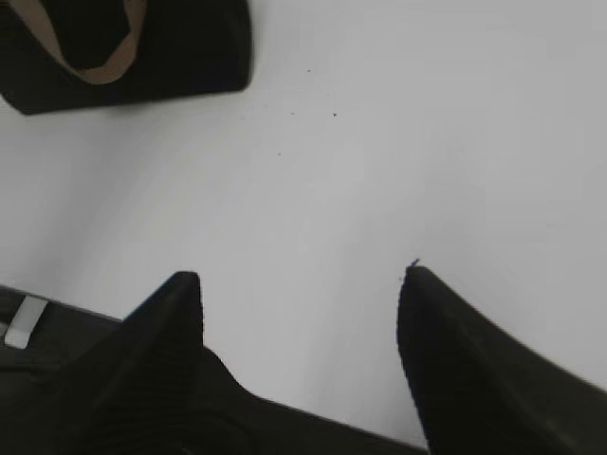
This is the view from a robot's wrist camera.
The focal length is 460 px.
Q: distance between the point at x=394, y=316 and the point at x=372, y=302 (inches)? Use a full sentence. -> The straight-line distance between the point at x=394, y=316 and the point at x=372, y=302 is 0.8 inches.
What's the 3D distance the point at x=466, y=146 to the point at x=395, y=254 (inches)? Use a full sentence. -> The point at x=395, y=254 lies at a distance from the point at x=466, y=146 of about 5.1 inches.
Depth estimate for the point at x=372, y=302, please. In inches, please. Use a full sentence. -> The range from the camera to the point at x=372, y=302 is 14.9 inches.
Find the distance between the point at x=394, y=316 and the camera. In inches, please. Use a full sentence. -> By my estimate, the point at x=394, y=316 is 14.6 inches from the camera.
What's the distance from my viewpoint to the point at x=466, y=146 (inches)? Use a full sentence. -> The point at x=466, y=146 has a depth from the camera of 17.2 inches.
